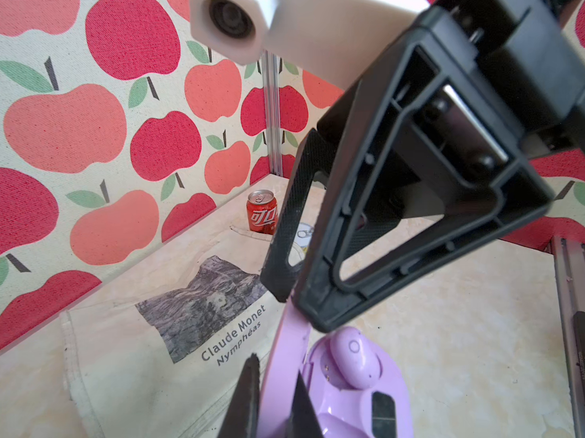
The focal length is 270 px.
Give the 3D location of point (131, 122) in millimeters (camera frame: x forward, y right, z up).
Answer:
(526, -336, 190)

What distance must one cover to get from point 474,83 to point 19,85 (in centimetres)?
58.1

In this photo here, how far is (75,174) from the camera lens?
46.3cm

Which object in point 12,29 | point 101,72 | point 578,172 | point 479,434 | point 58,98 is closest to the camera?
point 479,434

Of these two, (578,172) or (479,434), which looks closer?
(479,434)

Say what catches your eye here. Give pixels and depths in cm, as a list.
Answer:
- printed cloth bag [142, 356]: 30.0 cm
- raised lid [283, 347]: 8.3 cm
- open lilac charging case [360, 416]: 9.0 cm

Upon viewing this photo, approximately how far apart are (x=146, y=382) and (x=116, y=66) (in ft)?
1.69

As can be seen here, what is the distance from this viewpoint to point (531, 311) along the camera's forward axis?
46.4 centimetres

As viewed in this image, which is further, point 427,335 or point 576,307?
point 576,307

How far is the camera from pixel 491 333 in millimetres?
433

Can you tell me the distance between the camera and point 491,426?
0.34 m

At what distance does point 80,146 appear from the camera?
1.506 ft

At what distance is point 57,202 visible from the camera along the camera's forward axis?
44.9 centimetres

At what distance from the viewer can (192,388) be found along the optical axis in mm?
313

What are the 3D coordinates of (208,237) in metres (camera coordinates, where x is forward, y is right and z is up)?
(0.636, -0.209, -0.041)

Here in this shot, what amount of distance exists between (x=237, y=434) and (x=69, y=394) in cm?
31.7

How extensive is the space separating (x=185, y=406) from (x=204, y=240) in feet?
1.20

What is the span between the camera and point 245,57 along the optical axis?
0.355 feet
